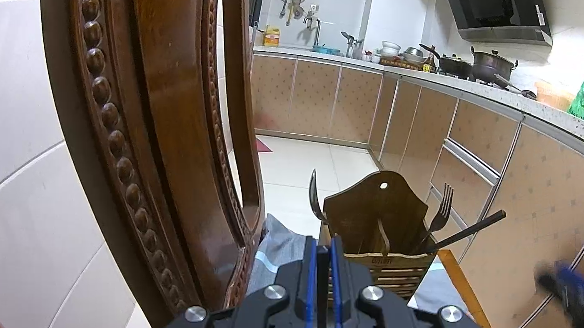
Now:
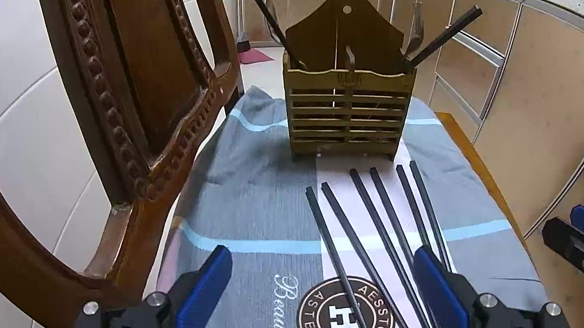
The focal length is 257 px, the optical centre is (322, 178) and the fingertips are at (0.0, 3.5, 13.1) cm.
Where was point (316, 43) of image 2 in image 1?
[352, 216]
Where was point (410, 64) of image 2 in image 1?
[434, 246]
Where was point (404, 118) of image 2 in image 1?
[419, 282]
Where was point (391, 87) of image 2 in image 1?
[414, 265]
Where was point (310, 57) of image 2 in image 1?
[345, 227]
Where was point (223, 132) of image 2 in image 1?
[251, 277]
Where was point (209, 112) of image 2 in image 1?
[245, 269]
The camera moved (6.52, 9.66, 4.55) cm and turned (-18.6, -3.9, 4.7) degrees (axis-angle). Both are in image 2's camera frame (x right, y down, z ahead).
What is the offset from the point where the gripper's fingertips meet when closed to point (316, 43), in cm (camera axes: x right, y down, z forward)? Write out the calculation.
Match in image 1: (352, 216)
Lens distortion: too large to triangulate
Depth by eye ≈ 27.2 cm
Right of the camera ≈ -0.6 cm
Down from the camera ≈ -15.8 cm
From the fingertips = (right, down, depth) − fingertips = (-0.6, -15.8, 27.2) − (0.0, 3.5, 13.1) = (-0.6, -19.3, 14.1) cm
Would closing now pinch that exact spot? no
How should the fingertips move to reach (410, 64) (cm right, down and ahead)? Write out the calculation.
Match in image 1: (434, 246)
Lens distortion: too large to triangulate
Depth by eye ≈ 23.9 cm
Right of the camera ≈ 9.3 cm
Down from the camera ≈ -12.0 cm
From the fingertips = (right, down, depth) − fingertips = (9.3, -12.0, 23.9) − (0.0, 3.5, 13.1) = (9.3, -15.5, 10.8) cm
Would closing now pinch that exact spot? no
